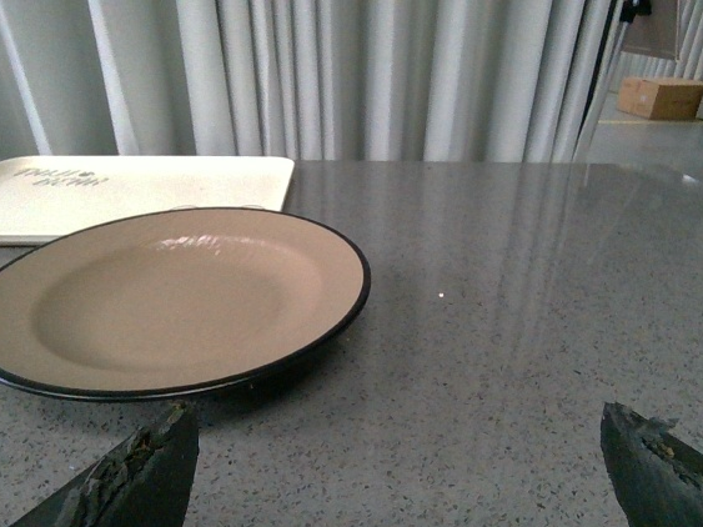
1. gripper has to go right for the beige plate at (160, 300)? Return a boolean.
False
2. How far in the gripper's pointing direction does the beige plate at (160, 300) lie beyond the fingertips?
It's 8 in.
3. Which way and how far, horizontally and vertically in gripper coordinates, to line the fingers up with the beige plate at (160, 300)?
It's 5 in left and 4 in down.
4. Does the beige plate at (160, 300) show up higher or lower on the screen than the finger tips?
In the picture, the beige plate at (160, 300) appears higher than the finger tips.
